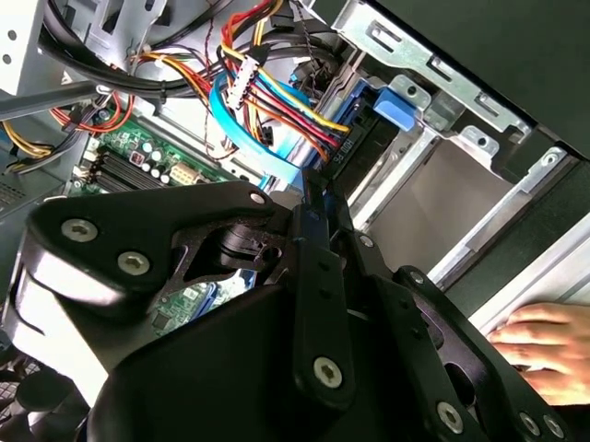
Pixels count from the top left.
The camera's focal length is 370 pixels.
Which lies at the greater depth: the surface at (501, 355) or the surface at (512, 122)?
The surface at (512, 122).
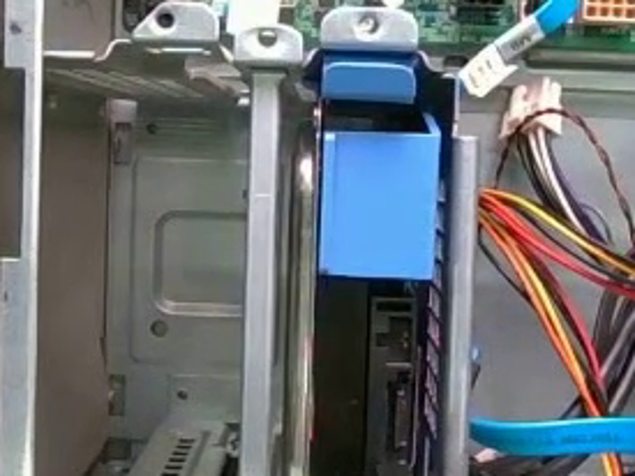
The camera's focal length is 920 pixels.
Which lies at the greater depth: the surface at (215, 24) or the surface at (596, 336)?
The surface at (596, 336).
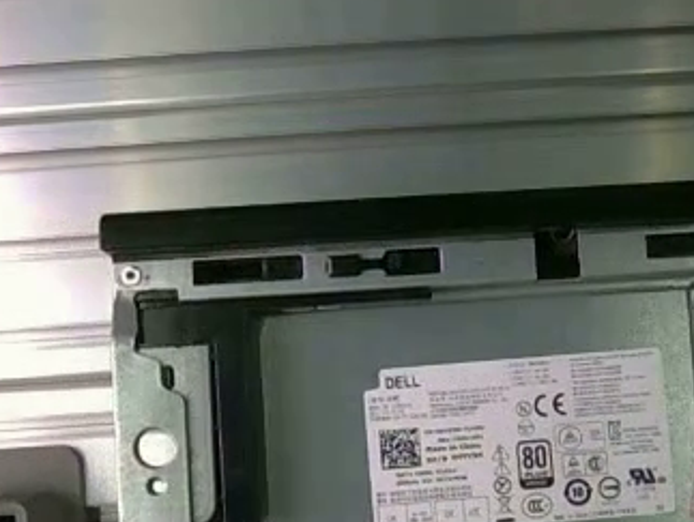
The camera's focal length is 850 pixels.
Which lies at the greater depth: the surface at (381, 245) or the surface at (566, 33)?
The surface at (566, 33).
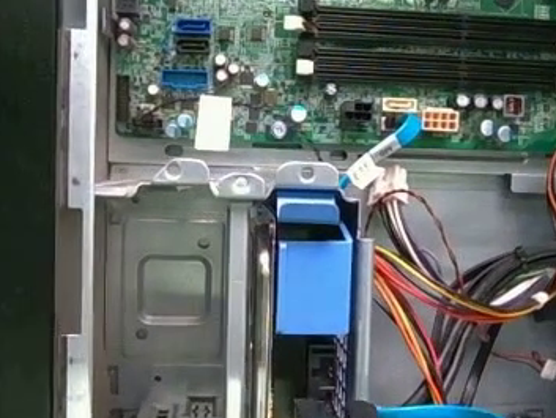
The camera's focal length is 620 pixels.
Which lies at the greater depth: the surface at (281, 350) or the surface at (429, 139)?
The surface at (429, 139).
